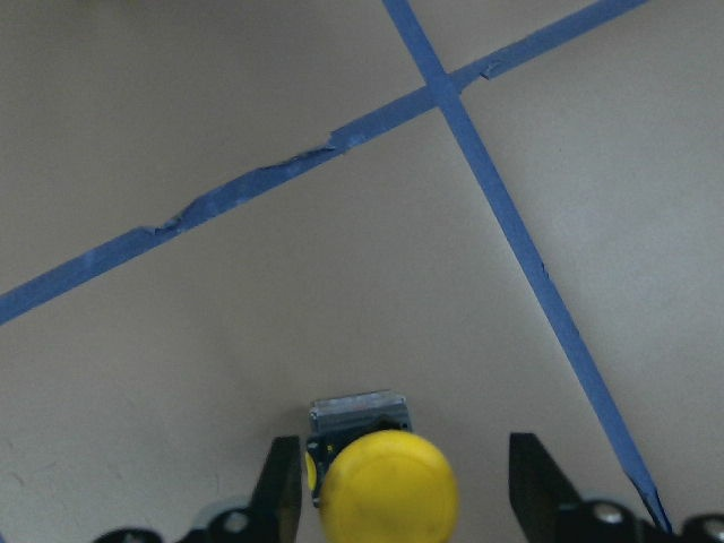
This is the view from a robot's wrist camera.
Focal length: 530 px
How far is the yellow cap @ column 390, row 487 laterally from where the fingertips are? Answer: left: 5 millimeters
